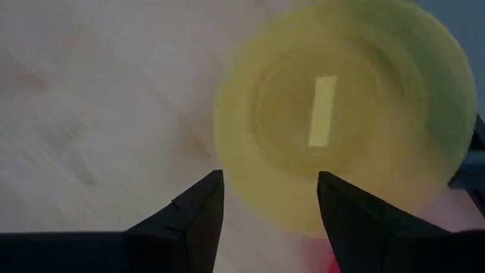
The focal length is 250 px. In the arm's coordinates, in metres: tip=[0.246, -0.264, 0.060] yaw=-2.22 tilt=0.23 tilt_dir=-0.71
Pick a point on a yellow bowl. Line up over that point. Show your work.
Yellow bowl: pixel (341, 114)
Spot straight below the gripper: (259, 154)
Offset right in the picture ≈ 0.052 m
Offset up in the picture ≈ 0.027 m
Picture right, in the arm's axes = (cos(yaw), sin(yaw)) = (cos(-2.22), sin(-2.22)) = (-0.605, -0.797)
Picture up, in the arm's axes = (-sin(yaw), cos(yaw)) = (0.797, -0.605)
Move = offset right × picture right + offset up × picture up = 0.052 × (-0.605, -0.797) + 0.027 × (0.797, -0.605) = (-0.010, -0.058) m
Goal = tip + move = (0.246, -0.264) + (-0.010, -0.058) = (0.236, -0.322) m
Distance to move = √((-0.010)² + (-0.058)²) = 0.059 m
Lined up before the move (within 0.02 m)? 0.059 ≥ 0.02, so no
